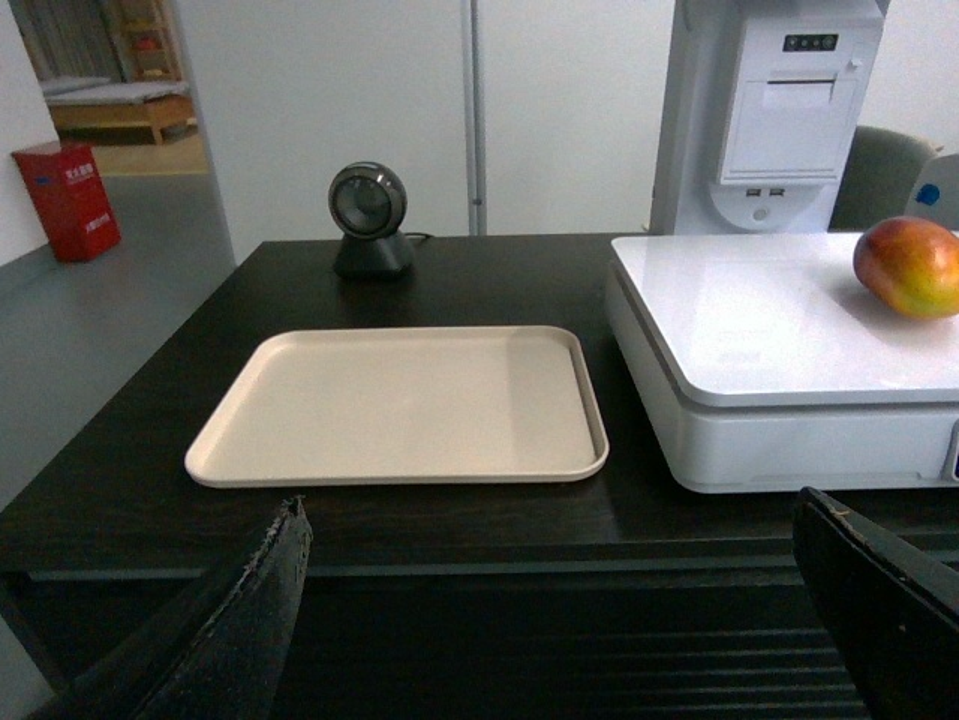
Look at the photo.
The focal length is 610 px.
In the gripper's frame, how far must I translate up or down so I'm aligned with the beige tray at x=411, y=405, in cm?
The TCP, moving up or down in the gripper's frame to center on the beige tray at x=411, y=405, needs to go 20.5 centimetres down.

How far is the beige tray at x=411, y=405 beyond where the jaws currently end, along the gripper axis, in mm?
Still 337 millimetres.

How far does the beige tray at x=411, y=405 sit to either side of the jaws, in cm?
For the beige tray at x=411, y=405: 7.3 centimetres to the left.

